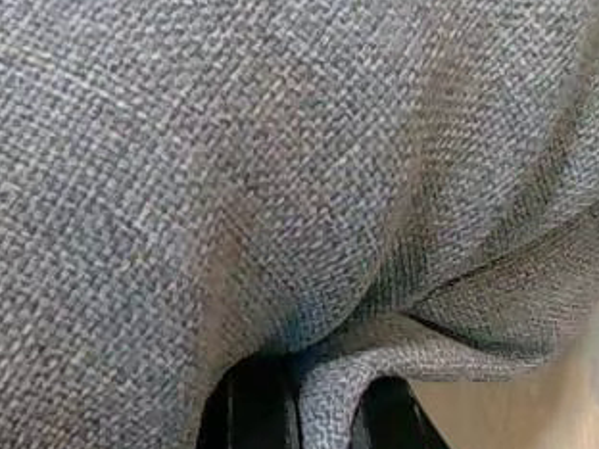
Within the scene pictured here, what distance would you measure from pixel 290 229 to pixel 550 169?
0.123ft

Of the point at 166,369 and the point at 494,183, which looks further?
the point at 494,183

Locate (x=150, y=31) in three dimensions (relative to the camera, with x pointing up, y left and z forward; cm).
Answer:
(1.5, 1.2, 6.0)

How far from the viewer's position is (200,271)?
0.062 m

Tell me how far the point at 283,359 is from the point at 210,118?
0.037 m

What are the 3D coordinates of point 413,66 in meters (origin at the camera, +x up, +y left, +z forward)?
(0.014, -0.010, 0.069)

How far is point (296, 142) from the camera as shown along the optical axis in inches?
2.57

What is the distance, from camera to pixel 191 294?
2.45 inches

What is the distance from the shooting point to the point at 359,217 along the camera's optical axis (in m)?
0.071

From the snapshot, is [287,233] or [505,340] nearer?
[287,233]

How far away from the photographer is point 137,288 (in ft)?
0.195

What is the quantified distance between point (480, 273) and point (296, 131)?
0.048m

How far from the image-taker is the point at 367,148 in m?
0.068

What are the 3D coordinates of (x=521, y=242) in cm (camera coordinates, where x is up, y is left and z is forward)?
(-0.2, -2.7, 9.9)

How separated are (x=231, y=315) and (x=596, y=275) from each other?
0.223 ft

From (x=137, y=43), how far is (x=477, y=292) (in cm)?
6.2

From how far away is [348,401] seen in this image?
3.23 inches

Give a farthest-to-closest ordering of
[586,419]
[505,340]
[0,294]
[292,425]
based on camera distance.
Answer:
[586,419] > [505,340] > [292,425] > [0,294]

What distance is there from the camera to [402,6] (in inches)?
2.71

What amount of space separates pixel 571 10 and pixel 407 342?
0.041 metres

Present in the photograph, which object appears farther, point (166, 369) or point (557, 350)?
point (557, 350)

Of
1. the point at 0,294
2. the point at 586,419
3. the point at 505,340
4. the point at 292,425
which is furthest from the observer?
the point at 586,419

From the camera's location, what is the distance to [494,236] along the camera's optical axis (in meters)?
0.093
